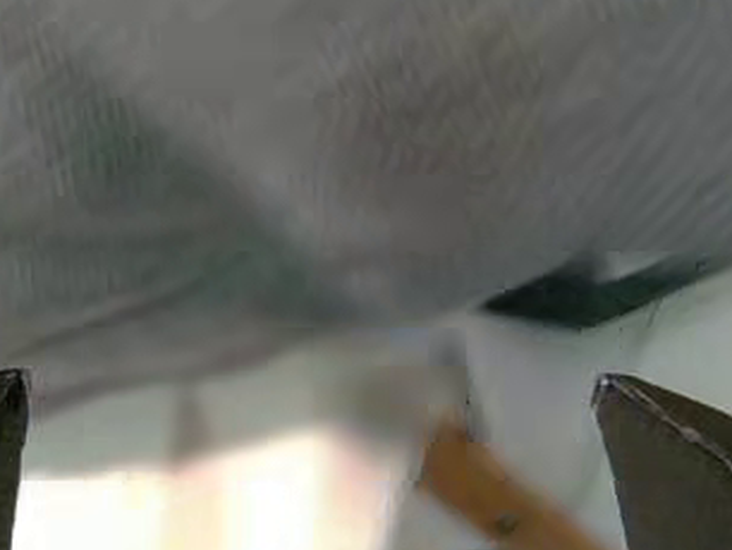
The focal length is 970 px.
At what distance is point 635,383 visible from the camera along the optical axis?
0.11 meters

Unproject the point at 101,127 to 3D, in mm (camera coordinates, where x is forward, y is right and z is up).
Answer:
(99, -28, 15)

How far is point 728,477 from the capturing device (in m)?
0.09

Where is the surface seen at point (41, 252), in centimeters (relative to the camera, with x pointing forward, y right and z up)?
(12.6, -4.3, 0.3)

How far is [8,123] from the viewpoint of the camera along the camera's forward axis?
0.333ft

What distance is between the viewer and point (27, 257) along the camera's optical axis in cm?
12.6

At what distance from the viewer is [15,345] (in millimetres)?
147

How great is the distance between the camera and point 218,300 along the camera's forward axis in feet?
0.46

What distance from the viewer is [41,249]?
12.6cm

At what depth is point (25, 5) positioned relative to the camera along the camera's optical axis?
0.296ft

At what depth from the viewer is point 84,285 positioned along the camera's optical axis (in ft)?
0.43

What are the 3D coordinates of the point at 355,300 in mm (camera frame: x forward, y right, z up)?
(130, -2, -3)
